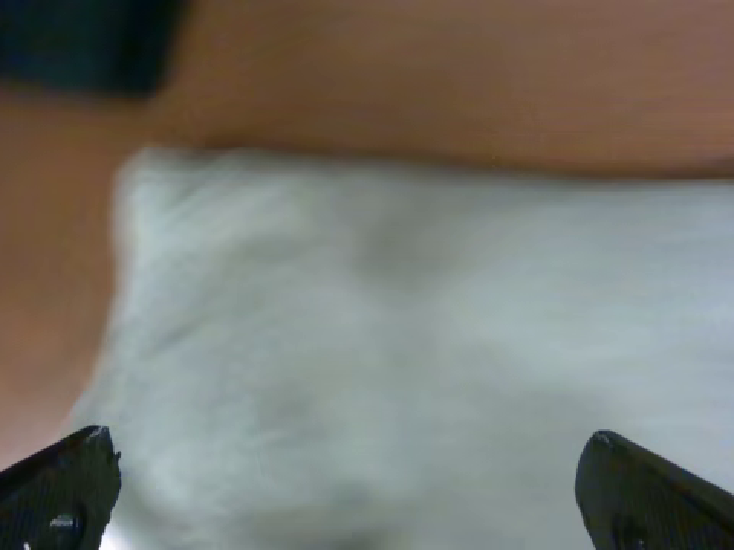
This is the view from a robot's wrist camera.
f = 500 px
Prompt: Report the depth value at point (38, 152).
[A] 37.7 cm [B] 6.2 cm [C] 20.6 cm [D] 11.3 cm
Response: [A] 37.7 cm

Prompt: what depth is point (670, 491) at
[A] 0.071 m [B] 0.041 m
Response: [A] 0.071 m

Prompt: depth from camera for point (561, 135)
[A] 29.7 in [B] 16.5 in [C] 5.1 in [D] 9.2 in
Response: [D] 9.2 in

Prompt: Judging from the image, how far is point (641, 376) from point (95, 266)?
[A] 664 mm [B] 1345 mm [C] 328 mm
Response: [C] 328 mm

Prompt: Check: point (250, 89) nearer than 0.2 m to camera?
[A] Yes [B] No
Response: [B] No

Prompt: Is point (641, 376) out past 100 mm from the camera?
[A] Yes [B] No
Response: [A] Yes

